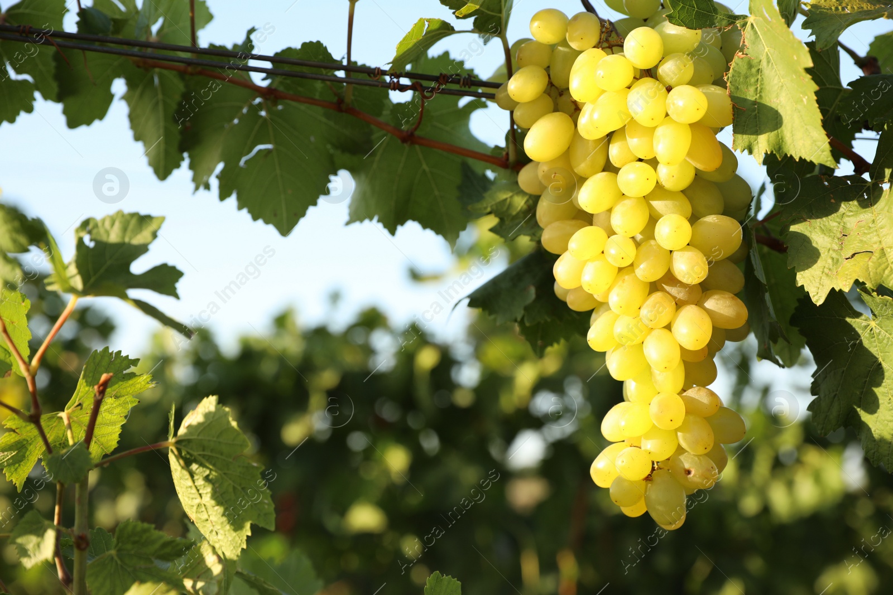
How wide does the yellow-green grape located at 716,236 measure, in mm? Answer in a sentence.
Width-wise, the yellow-green grape located at 716,236 comes in at 21 mm.
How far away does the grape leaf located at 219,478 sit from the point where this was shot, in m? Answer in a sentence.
From the viewpoint of this photo, the grape leaf located at 219,478 is 0.406 m away.
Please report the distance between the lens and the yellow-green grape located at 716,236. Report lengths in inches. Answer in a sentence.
In camera coordinates, the yellow-green grape located at 716,236 has a depth of 16.0 in.
